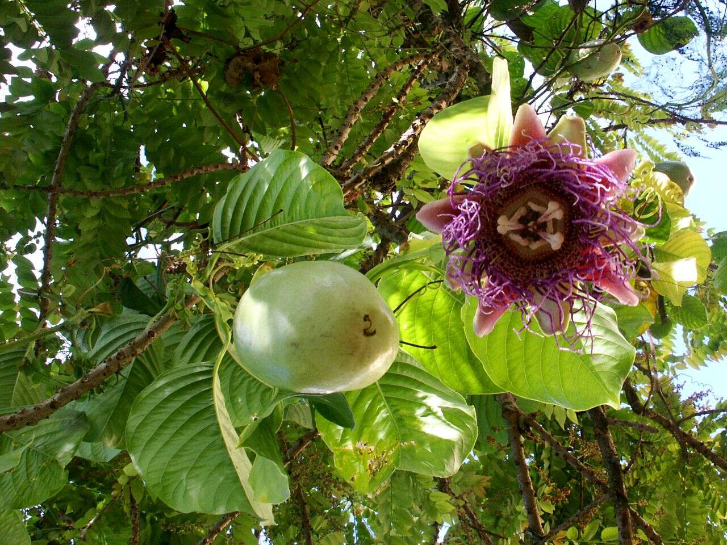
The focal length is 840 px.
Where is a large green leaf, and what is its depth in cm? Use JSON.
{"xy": [554, 362], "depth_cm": 50.2}
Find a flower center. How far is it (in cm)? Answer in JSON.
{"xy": [533, 225], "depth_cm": 47.1}
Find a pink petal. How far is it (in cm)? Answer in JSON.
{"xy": [618, 290], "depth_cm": 47.7}
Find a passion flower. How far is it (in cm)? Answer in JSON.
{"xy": [539, 227], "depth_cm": 47.1}
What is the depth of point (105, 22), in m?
0.680
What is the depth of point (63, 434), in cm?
57.4
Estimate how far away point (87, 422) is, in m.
0.581
